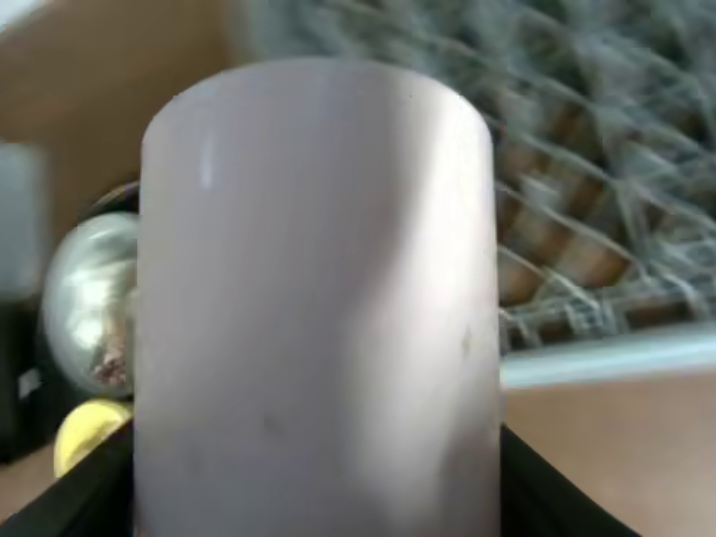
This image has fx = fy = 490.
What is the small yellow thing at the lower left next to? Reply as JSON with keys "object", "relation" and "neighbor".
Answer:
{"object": "small yellow thing", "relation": "next to", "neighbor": "shiny silver round object"}
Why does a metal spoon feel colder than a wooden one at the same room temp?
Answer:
Metal conducts heat away from your hand faster than wood does.
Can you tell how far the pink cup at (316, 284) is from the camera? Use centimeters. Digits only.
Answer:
6.4
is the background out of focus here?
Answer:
Yes, it's blurry.
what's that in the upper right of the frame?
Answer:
A metal wire rack or basket
